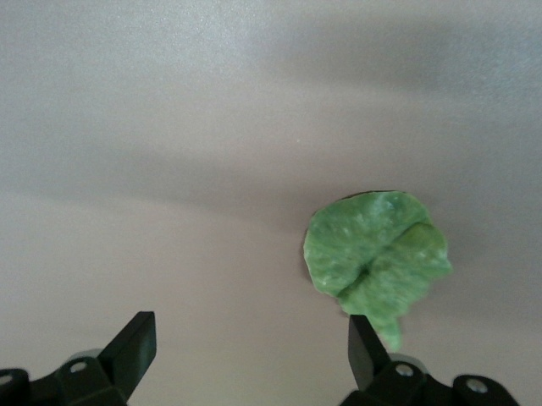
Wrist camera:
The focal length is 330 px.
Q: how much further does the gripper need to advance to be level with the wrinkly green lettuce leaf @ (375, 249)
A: about 4.0 inches
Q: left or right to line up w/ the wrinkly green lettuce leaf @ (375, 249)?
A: right
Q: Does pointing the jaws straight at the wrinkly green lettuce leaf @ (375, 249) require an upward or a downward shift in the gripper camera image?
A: up
